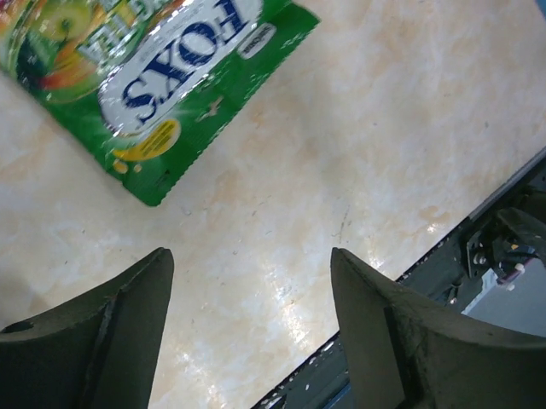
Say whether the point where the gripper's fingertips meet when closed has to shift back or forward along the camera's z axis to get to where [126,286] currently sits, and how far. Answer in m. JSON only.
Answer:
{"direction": "back", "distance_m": 0.056}

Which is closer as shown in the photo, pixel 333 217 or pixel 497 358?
pixel 497 358

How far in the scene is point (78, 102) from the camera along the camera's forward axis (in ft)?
0.493

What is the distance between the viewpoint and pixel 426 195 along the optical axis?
346mm

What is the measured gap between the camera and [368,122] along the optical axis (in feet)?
0.916

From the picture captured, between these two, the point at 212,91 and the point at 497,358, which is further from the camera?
the point at 212,91

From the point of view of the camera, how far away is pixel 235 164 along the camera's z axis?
225mm

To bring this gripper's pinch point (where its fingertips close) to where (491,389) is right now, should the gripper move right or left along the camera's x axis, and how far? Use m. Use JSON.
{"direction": "right", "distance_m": 0.040}

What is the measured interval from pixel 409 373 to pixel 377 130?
0.240 meters

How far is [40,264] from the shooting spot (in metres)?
0.176

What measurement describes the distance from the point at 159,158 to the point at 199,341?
0.437 feet

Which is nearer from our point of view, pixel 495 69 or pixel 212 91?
pixel 212 91

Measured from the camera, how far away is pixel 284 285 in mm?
277

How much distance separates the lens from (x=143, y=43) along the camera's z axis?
155 mm

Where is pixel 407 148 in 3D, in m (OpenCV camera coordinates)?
(0.111, -0.046, 0.313)

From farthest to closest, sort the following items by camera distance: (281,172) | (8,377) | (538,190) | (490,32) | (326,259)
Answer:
1. (538,190)
2. (490,32)
3. (326,259)
4. (281,172)
5. (8,377)

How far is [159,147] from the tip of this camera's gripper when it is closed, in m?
0.074

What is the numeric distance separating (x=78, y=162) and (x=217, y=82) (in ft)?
0.263

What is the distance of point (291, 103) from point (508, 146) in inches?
11.74

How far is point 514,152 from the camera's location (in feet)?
1.382

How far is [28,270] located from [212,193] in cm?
10.4

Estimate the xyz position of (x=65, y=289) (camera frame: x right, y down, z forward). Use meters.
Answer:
(-0.110, 0.045, 0.187)

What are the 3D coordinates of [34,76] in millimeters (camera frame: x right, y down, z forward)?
(-95, -51, 139)

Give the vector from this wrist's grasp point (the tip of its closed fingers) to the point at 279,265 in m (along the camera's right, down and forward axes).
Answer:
(0.013, 0.025, 0.120)

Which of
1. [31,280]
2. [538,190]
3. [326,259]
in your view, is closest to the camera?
[31,280]

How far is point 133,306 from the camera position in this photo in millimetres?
89

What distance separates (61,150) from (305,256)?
181mm
